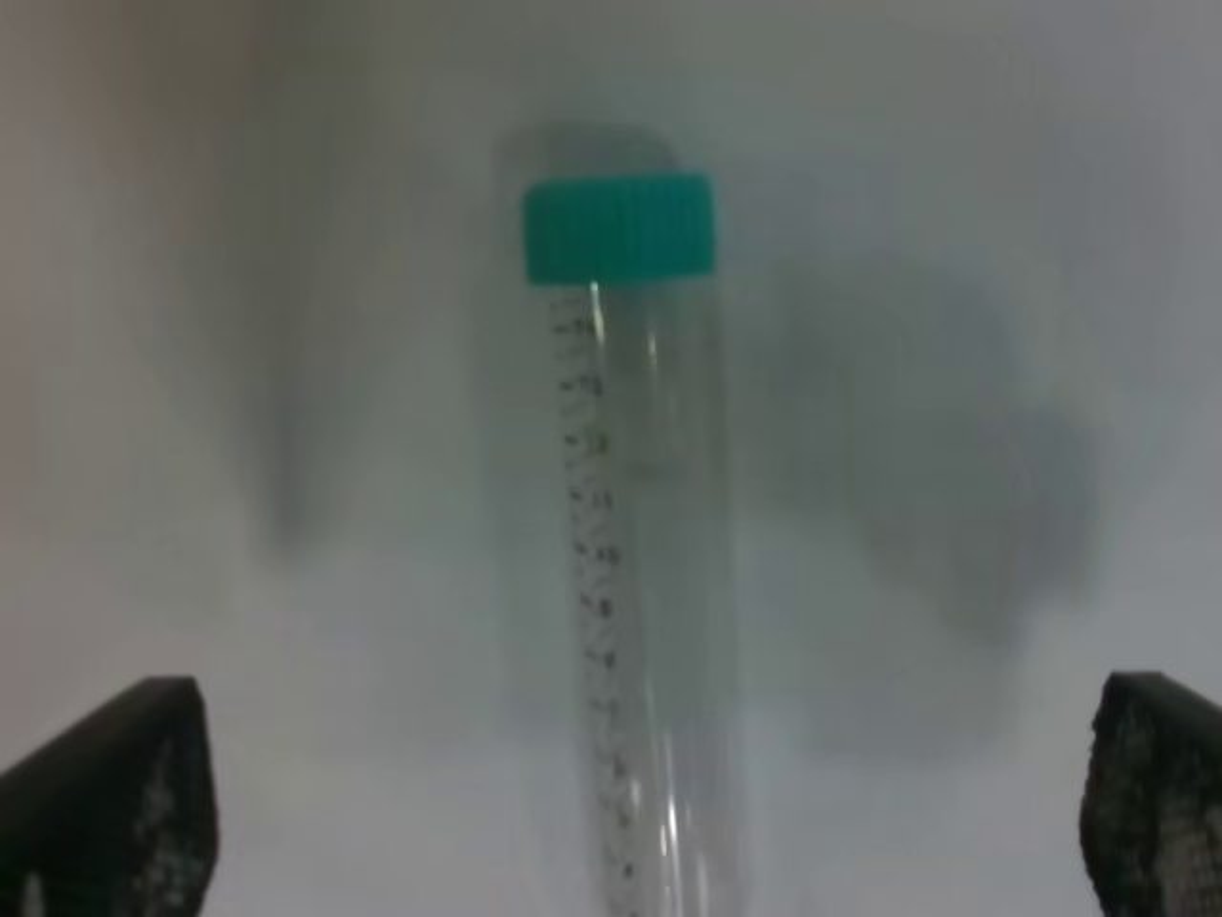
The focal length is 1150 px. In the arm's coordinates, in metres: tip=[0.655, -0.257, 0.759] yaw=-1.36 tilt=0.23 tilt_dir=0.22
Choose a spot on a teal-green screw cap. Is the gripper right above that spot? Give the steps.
Teal-green screw cap: at (621, 230)
Going straight down, the gripper lands at: (640, 634)
Gap right in the picture ≈ -0.002 m
Gap up in the picture ≈ 0.056 m
Picture right, in the arm's axes = (cos(yaw), sin(yaw)) = (cos(-1.36), sin(-1.36)) = (0.209, -0.978)
Picture up, in the arm's axes = (-sin(yaw), cos(yaw)) = (0.978, 0.209)
Move = gap right · picture right + gap up · picture up = -0.002 · (0.209, -0.978) + 0.056 · (0.978, 0.209) = (0.054, 0.014) m
Target = tip + move = (0.655, -0.257) + (0.054, 0.014) = (0.709, -0.243) m
Length of the move = √(0.054² + 0.014²) = 0.056 m
Lined up (within 0.02 m)? 0.056 ≥ 0.02, so no
